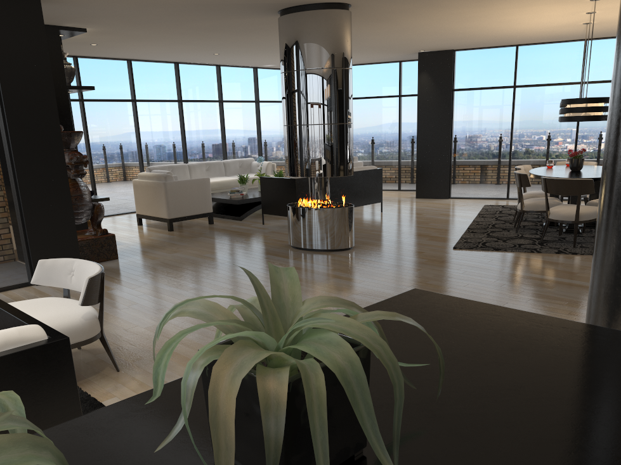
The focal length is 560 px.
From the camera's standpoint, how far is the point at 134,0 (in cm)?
588

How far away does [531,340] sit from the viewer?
40.7 inches

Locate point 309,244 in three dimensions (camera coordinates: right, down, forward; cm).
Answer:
(-2, 15, 684)

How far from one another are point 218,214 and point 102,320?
6334 mm

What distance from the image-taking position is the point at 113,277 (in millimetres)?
5920

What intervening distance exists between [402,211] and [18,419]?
372 inches

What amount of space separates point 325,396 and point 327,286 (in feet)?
15.7

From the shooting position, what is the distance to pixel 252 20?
282 inches

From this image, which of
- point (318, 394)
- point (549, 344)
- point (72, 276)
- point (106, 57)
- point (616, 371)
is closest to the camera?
point (318, 394)

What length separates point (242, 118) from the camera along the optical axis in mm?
12458

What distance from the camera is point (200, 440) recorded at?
73 cm

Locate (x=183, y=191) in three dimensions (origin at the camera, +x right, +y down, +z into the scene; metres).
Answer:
(-1.94, -0.62, 8.68)

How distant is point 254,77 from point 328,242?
273 inches

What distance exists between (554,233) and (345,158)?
299 centimetres

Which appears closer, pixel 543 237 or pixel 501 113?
pixel 543 237

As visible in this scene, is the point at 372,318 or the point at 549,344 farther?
the point at 549,344

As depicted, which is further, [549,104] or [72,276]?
[549,104]

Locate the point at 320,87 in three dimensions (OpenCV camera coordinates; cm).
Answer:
(11, -161, 645)

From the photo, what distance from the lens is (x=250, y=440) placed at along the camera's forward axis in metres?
0.62

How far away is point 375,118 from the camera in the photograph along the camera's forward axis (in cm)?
1275

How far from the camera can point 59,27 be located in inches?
279

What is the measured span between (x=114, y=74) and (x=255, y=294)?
691 centimetres

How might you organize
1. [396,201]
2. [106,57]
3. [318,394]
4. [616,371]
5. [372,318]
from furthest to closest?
[396,201] > [106,57] > [616,371] > [372,318] > [318,394]
